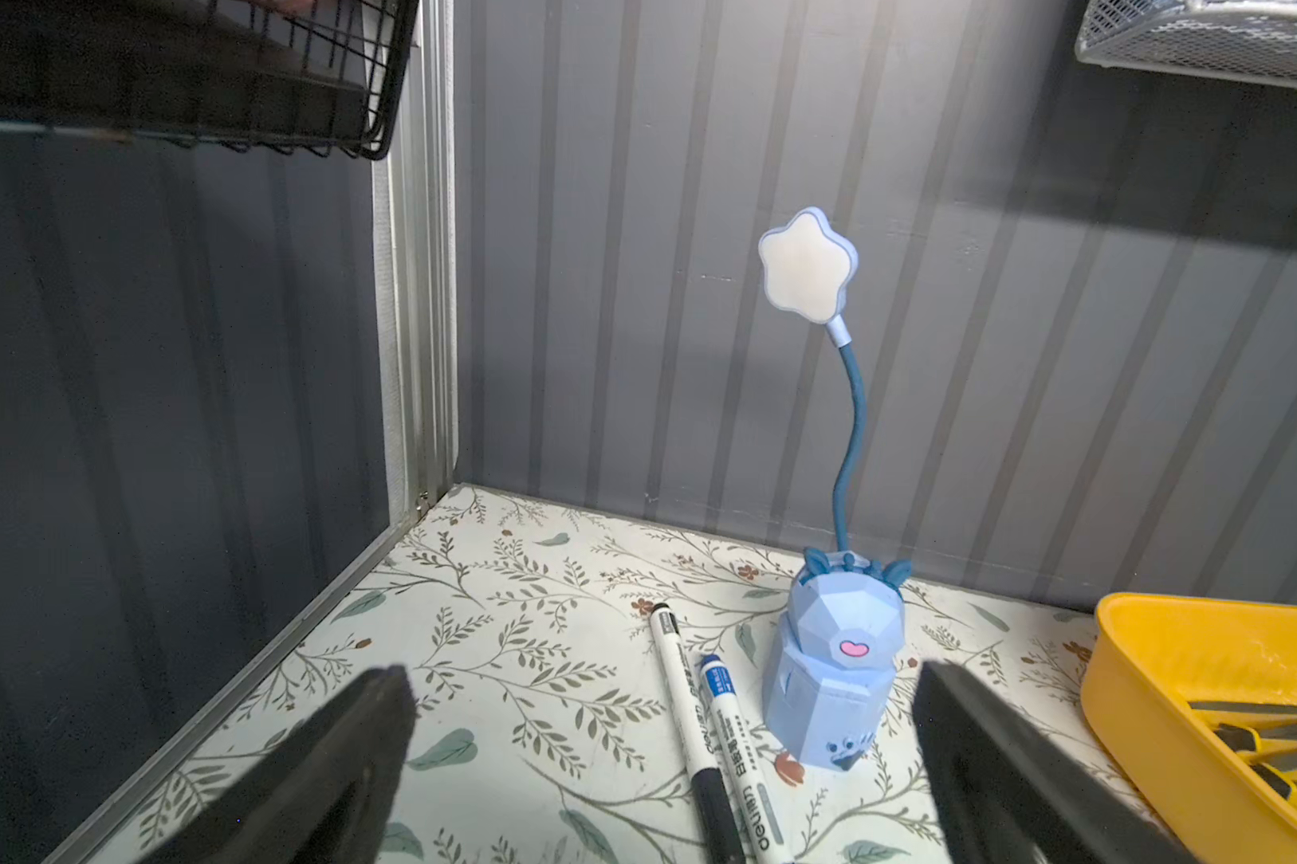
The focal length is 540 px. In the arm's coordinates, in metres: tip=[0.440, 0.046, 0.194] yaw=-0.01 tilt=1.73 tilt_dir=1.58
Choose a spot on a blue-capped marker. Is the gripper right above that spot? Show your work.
Blue-capped marker: pixel (760, 822)
Spot straight below the gripper: below the image
Offset right in the image ~ 0.063 m
Offset up in the image ~ 0.095 m
Image right, in the arm's axes = (cos(yaw), sin(yaw)) = (cos(-0.01), sin(-0.01)) = (1.000, -0.010)
Image up, in the arm's axes = (-sin(yaw), cos(yaw)) = (0.010, 1.000)
Move = offset right * image right + offset up * image up = 0.063 * (1.000, -0.010) + 0.095 * (0.010, 1.000) = (0.064, 0.094) m
Goal = tip + move = (0.440, 0.046) + (0.064, 0.094) = (0.504, 0.140) m
Distance to move = sqrt(0.064**2 + 0.094**2) = 0.114 m
Lined up (within 0.02 m)? 0.114 >= 0.02, so no
